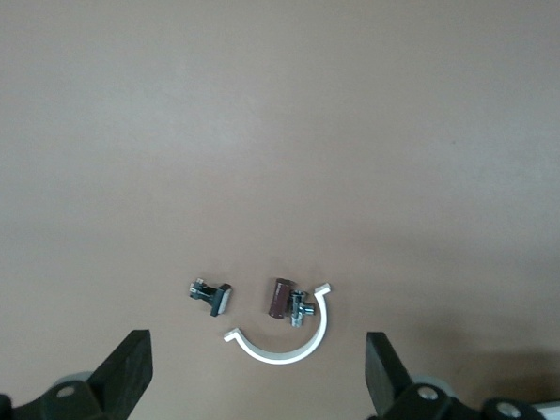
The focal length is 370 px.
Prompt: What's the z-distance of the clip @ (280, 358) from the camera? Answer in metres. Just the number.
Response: 0.619

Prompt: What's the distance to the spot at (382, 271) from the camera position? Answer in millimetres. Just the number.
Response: 603

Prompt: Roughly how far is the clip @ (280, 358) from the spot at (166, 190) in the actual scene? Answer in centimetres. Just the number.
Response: 34.5

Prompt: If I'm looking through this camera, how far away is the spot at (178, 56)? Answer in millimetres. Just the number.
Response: 586

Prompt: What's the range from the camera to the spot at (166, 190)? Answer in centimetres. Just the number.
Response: 61.2

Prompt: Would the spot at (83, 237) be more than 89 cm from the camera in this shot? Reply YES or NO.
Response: NO.

